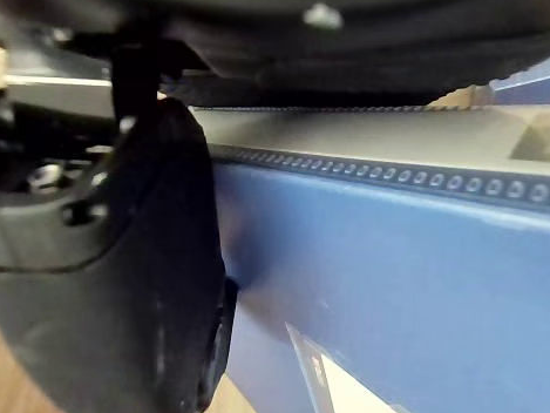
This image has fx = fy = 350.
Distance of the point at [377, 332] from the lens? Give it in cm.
7.4 cm, roughly.
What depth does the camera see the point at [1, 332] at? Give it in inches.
Around 2.5 in.
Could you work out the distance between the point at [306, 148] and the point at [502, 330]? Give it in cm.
Approximately 4.5 cm.
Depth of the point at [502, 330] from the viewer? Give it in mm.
Roughly 54 mm.
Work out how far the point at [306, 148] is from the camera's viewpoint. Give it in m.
I'd estimate 0.070 m.
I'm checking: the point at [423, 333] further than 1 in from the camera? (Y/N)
Y.
